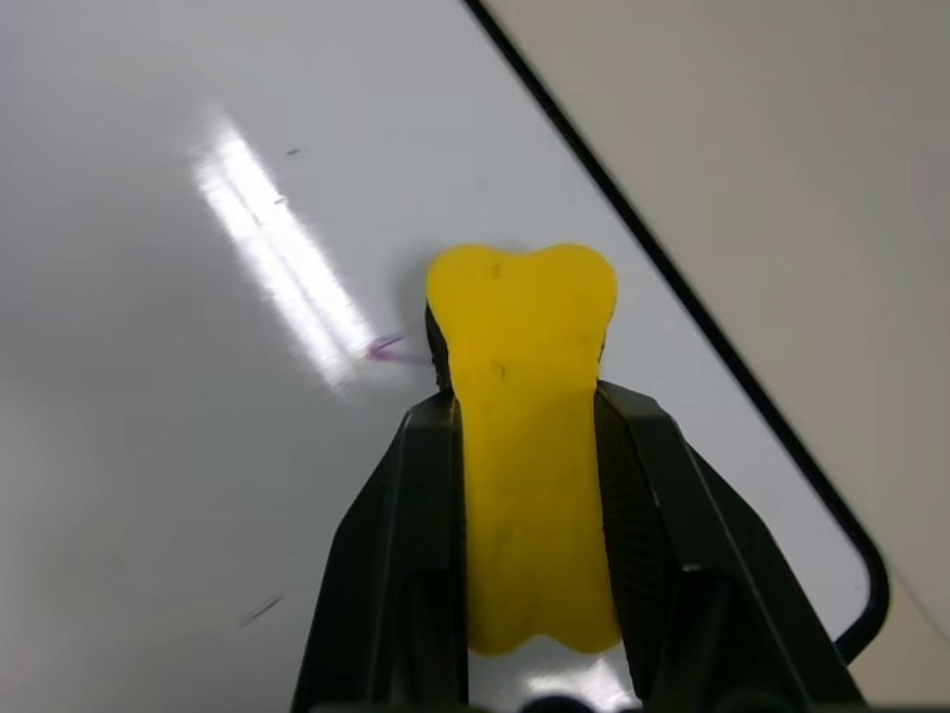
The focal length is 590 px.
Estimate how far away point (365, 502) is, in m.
0.069
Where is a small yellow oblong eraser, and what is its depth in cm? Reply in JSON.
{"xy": [523, 446], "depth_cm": 8.6}
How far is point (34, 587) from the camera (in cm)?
9.0
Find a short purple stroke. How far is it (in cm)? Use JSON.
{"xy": [388, 345], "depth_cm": 10.7}
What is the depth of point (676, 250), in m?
0.118
